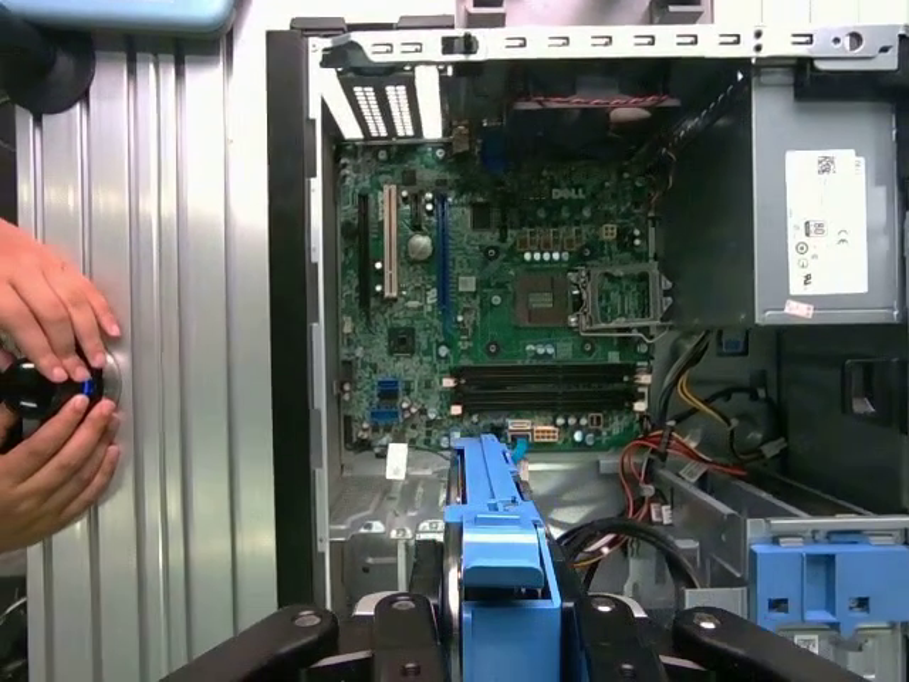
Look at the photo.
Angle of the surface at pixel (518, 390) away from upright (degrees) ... 86
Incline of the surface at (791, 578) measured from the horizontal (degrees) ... 0
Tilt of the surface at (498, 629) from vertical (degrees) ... 86
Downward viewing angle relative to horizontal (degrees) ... 88
